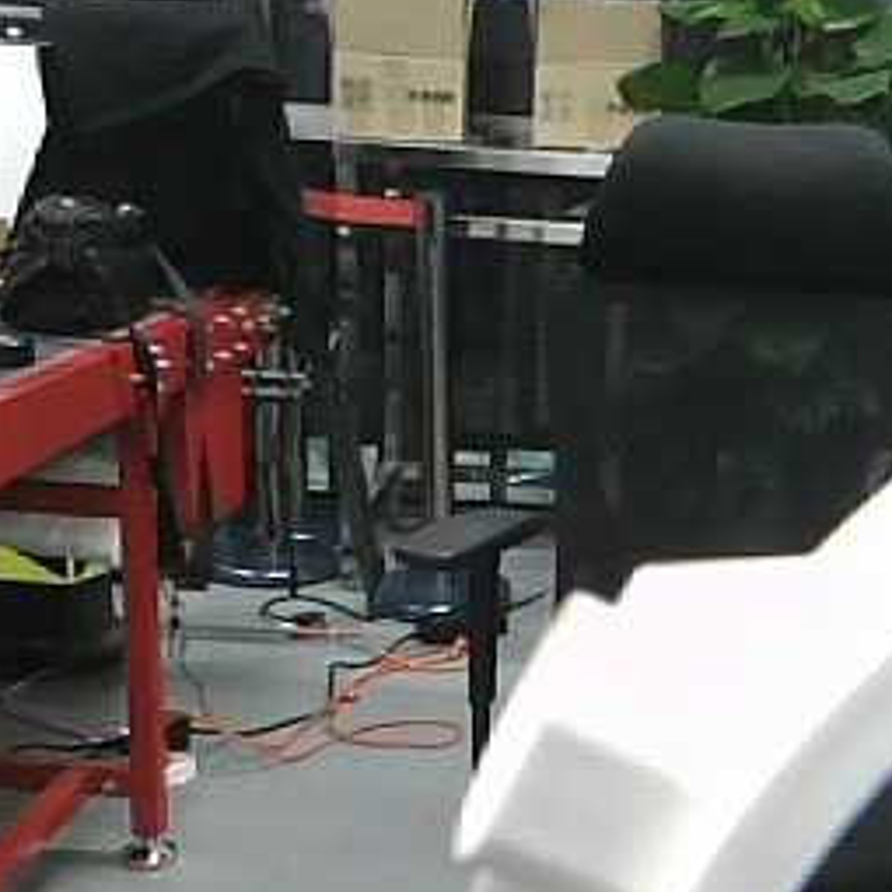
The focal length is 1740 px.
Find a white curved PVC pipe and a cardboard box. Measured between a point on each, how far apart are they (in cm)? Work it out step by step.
White curved PVC pipe: at (697, 725), depth ≈ 8.5 cm
Cardboard box: at (397, 29), depth ≈ 327.7 cm
Difference in the image plane ≈ 116.6 cm
Depth difference = 327.7 - 8.5 = 319.2 cm
Straight-line distance = √(difference in the image plane² + depth difference²) = √(116.6² + 319.2²) = 339.8 cm
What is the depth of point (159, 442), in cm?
234.3
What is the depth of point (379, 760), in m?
2.829
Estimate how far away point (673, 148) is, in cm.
205.2
